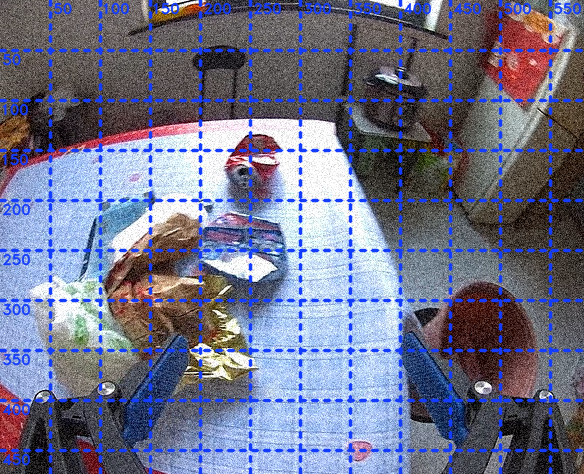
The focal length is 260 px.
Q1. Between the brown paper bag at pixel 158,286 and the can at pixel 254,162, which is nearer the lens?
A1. brown paper bag

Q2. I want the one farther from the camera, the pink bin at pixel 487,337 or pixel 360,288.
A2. pink bin at pixel 487,337

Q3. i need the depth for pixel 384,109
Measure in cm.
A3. 99.3

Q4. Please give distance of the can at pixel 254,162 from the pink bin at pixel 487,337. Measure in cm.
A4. 56.1

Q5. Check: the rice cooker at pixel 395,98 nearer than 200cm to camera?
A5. yes

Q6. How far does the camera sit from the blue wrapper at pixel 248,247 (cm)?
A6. 33.2

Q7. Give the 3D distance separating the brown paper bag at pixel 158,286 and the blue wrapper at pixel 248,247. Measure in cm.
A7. 13.1

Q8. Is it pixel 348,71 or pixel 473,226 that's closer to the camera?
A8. pixel 348,71

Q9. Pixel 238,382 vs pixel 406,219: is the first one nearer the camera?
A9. yes

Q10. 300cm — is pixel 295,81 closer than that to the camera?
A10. yes

